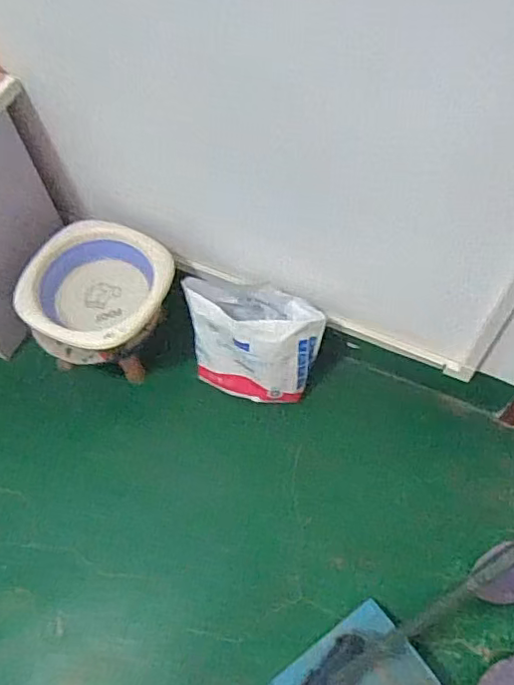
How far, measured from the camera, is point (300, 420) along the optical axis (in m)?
1.216

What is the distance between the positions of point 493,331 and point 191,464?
62.8 cm

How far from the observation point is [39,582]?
1.088 meters

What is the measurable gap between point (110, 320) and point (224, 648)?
0.655 m

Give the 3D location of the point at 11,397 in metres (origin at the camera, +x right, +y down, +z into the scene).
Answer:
(-0.522, 0.121, 1.266)

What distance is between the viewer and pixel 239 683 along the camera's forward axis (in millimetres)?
1000

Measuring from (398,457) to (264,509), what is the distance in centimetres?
29.3

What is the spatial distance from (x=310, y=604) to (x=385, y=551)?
0.563 ft

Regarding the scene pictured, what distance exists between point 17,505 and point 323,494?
60.0cm

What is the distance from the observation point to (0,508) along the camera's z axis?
115.1 cm

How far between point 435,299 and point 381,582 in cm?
52.8

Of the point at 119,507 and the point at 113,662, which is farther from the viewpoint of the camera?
the point at 119,507

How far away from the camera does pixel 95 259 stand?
3.919 feet

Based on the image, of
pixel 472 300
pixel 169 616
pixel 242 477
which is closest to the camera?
pixel 472 300

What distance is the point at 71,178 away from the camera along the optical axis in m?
1.178

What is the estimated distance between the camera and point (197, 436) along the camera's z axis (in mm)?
1214

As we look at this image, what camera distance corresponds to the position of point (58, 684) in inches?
39.74

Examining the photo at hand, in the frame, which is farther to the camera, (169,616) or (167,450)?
(167,450)

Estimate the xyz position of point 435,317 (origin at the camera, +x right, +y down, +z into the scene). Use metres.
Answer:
(0.313, -0.041, 1.022)

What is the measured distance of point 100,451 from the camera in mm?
1196

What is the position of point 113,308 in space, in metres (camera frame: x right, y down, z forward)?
(-0.292, -0.065, 1.213)

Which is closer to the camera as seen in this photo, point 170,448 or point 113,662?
point 113,662

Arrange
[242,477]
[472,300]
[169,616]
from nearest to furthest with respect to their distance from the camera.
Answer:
[472,300], [169,616], [242,477]
